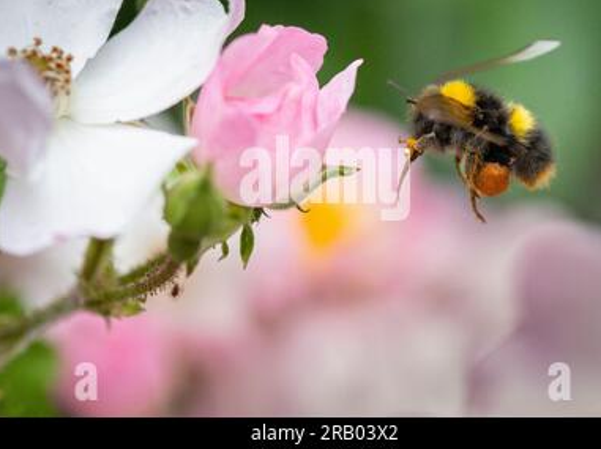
What's the as-the-crow-flies distance from the pink rose flower @ (267, 104) to the flying bee @ (481, 131)? (in centimetres) Number only. -> 4.4
How far off is the pink rose flower @ (267, 104) from whoever took this picture? (in centimetres) Number only. -> 21.4
Check: the surface at (403, 279) nearer than 73 cm to camera? True or false? -> true
How long would a straight line from the surface at (466, 117) to the surface at (226, 54) be? (in centimetres) Number only. -> 4.4
Camera-to-flying bee @ (481, 131) range? (in centimetres) Number only. -> 25.2
The surface at (466, 117) is how far from the camera? (in centimetres) Number only. -> 25.2
